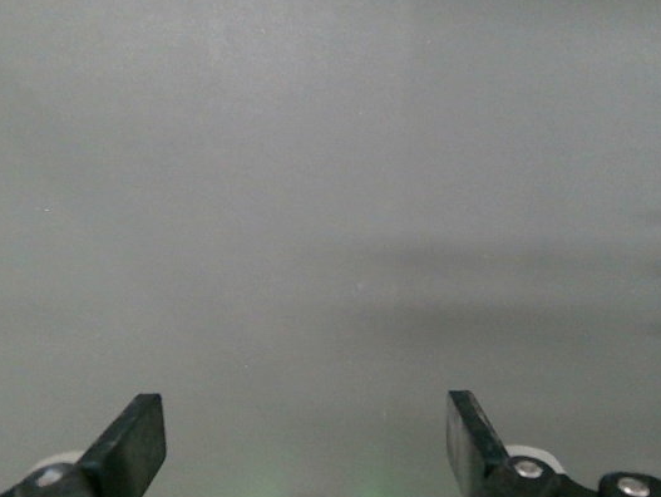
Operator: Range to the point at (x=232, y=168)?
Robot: 57.1 centimeters, roughly.
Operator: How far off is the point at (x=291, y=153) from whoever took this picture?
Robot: Estimated at 56.4 centimeters.
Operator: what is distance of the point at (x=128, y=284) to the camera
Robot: 61.3 centimeters or so.
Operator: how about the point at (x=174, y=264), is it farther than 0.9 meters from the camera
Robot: no
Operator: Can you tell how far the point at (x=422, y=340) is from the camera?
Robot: Around 62.2 centimeters.
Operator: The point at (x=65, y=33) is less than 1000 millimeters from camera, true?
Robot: yes
